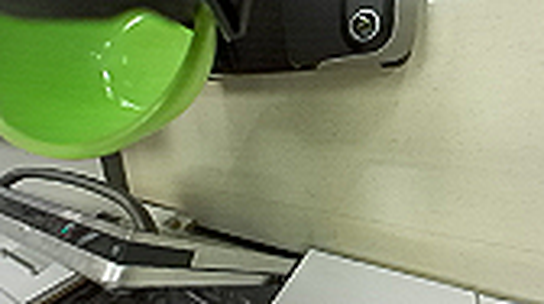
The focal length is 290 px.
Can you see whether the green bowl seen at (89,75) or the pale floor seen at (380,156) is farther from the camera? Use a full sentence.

Of the two, the green bowl seen at (89,75) and the pale floor seen at (380,156), the farther is the pale floor.

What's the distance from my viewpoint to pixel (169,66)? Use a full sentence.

Seen from the camera, pixel (169,66) lies at a depth of 0.157 m.

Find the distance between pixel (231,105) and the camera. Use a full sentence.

Measured from the camera, pixel (231,105) is 1.110 m away.

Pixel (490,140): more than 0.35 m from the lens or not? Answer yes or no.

Yes.

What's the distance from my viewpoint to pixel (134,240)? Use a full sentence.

The depth of pixel (134,240) is 0.404 m.

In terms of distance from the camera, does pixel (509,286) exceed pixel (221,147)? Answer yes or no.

No.

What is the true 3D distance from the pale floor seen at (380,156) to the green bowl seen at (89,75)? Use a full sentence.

The pale floor seen at (380,156) and the green bowl seen at (89,75) sit about 0.853 m from each other.

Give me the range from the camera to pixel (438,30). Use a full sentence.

In this image, the depth of pixel (438,30) is roughly 0.739 m.

